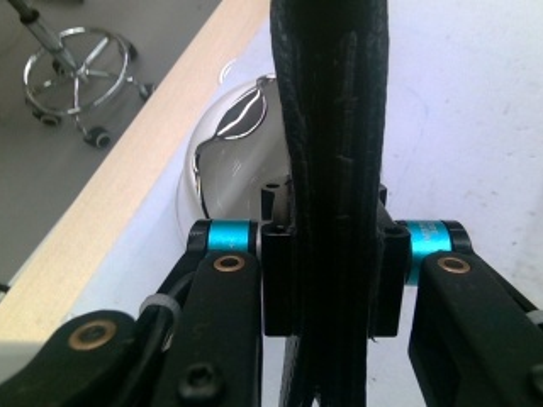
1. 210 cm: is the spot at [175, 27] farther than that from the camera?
no
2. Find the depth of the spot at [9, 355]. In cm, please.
The spot at [9, 355] sits about 30.1 cm away.
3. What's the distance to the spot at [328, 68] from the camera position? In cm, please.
That's 6.6 cm.
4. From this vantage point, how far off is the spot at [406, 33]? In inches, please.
I'd estimate 14.6 in.
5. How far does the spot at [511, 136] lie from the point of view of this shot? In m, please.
Close to 0.317 m.
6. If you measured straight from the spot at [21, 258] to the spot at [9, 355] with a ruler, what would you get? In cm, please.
Close to 87.7 cm.
